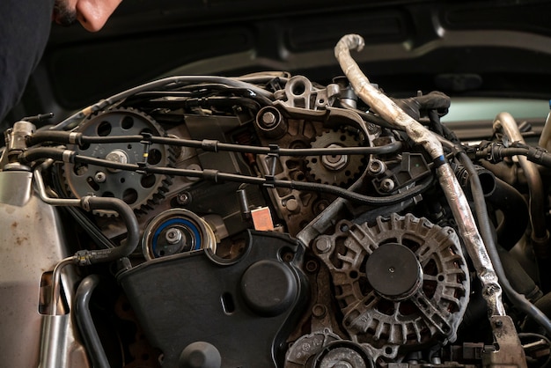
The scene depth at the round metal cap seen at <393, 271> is 87.3 centimeters.
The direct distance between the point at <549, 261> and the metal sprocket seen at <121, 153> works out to 54.2 centimeters.
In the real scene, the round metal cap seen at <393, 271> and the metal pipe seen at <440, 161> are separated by 12.7 centimeters, point to point.
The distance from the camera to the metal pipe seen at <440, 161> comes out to 91.4 centimeters.
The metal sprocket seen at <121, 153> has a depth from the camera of 97.5 centimeters.
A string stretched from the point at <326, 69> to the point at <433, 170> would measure 45.4 centimeters.
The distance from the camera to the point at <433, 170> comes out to 93.1 centimeters.
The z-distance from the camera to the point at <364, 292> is 90.3 centimeters.
